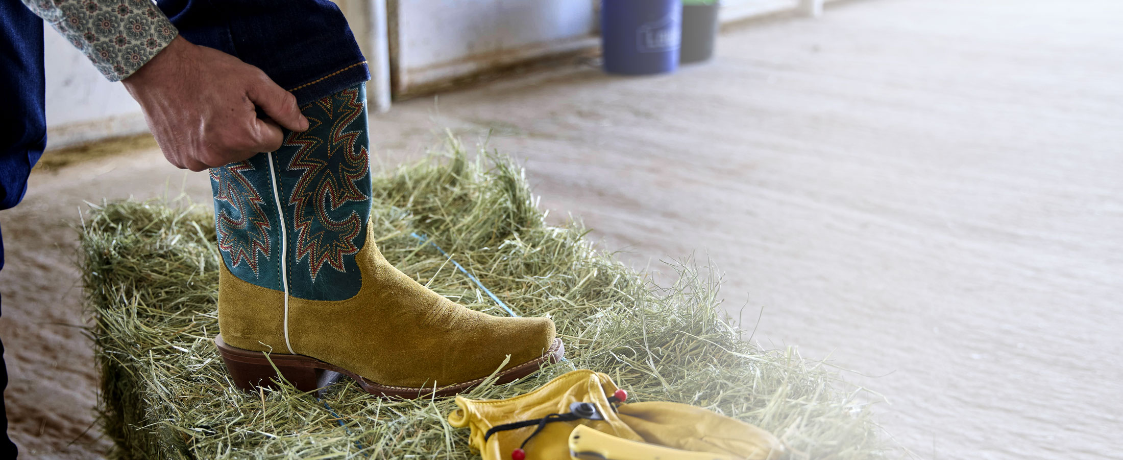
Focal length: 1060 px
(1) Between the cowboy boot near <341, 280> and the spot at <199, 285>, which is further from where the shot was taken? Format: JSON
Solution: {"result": "spot at <199, 285>"}
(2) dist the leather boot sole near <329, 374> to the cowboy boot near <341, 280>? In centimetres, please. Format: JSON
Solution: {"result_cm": 11.6}
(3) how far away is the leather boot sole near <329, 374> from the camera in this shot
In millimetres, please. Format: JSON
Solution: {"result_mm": 1015}
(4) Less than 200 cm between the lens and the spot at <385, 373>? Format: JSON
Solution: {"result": true}
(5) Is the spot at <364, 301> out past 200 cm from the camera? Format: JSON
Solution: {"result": false}
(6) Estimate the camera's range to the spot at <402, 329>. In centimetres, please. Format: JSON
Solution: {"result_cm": 96.2}
